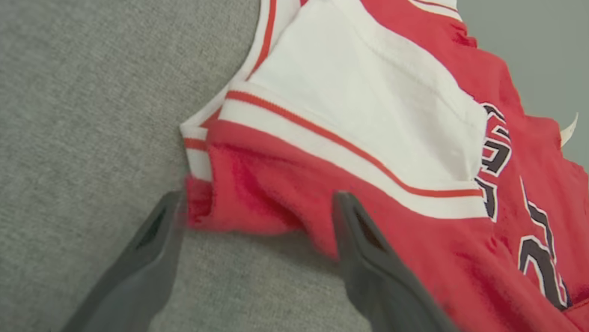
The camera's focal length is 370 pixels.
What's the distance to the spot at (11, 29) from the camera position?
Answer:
approx. 9.9 centimeters
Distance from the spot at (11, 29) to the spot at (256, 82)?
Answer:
approx. 8.2 centimeters
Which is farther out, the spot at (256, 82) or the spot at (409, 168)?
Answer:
the spot at (409, 168)
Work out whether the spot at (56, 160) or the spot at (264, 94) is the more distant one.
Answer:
the spot at (264, 94)
